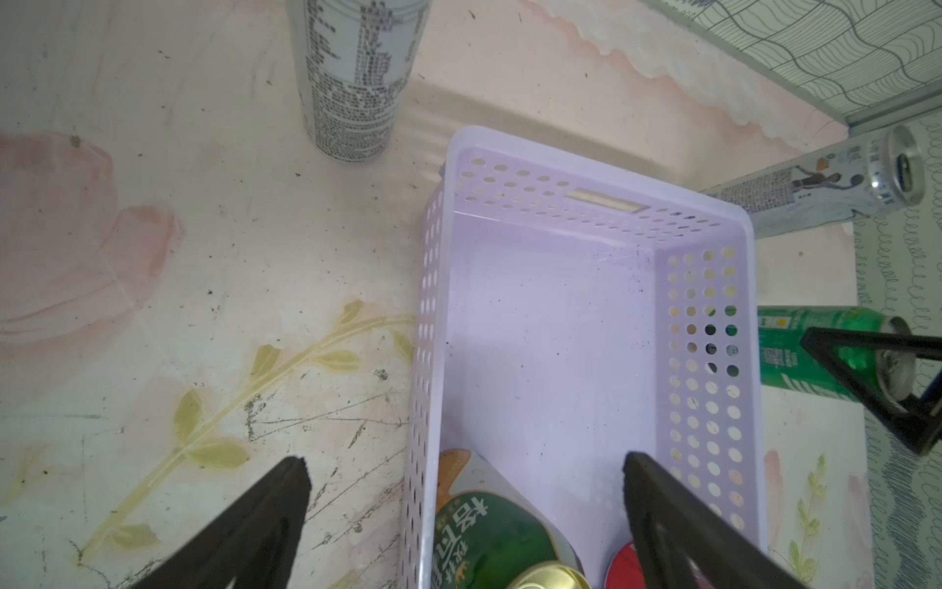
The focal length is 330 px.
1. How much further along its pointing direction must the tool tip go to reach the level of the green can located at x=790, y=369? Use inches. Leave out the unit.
5.5
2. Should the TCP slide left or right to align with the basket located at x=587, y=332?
right
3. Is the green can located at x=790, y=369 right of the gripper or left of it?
right
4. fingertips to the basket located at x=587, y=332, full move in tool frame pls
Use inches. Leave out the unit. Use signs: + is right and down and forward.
[4.3, 3.0, 7.2]
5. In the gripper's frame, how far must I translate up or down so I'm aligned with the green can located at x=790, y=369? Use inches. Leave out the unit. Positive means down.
3.2
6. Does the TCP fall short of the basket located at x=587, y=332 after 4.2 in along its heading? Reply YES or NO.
YES
